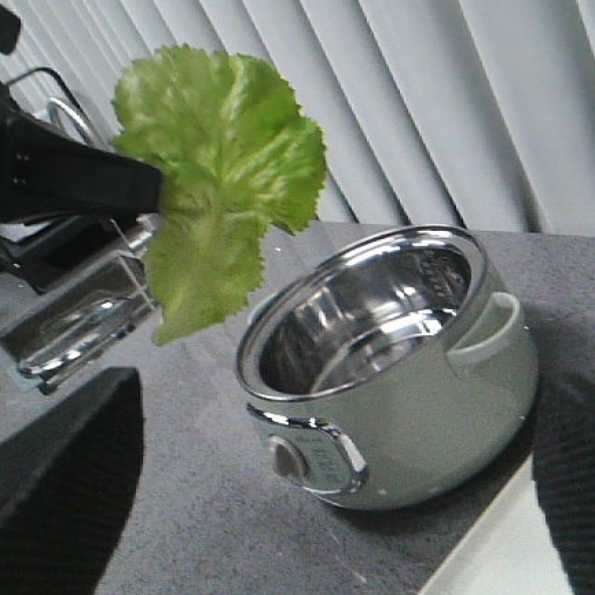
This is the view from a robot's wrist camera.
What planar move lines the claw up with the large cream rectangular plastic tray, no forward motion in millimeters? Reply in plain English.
Roughly 111 mm to the right and 293 mm down.
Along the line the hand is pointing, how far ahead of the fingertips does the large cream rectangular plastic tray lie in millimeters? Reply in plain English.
Around 255 mm to go.
